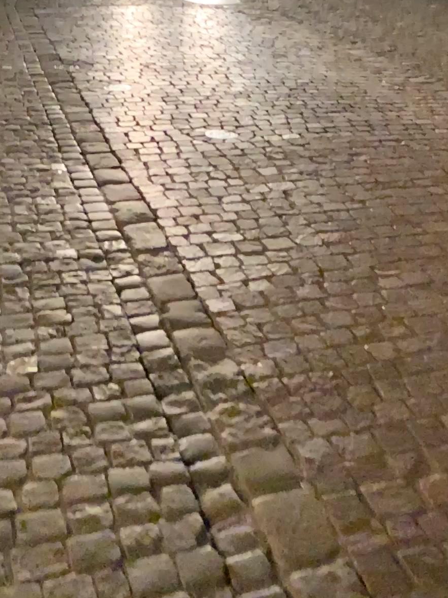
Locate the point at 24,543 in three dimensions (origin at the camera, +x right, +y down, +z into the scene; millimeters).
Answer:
(-422, 517, 1748)

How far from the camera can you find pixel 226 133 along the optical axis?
458 cm

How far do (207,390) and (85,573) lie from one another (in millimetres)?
738

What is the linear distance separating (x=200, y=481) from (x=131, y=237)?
1497 millimetres

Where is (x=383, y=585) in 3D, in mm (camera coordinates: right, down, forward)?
(331, 594, 1666)

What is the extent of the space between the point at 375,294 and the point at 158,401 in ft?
3.17

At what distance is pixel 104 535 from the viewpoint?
5.84 ft

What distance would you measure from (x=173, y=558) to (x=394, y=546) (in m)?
0.48

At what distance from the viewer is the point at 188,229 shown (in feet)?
10.9

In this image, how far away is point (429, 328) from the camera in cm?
261

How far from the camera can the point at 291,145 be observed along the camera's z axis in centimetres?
443

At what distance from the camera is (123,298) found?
2779 millimetres

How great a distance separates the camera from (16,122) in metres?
4.64

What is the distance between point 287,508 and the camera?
187 cm

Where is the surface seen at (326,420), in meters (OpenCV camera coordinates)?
(0.28, 0.33, 2.18)

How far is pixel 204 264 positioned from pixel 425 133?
2.26m

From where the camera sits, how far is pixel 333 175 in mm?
3991
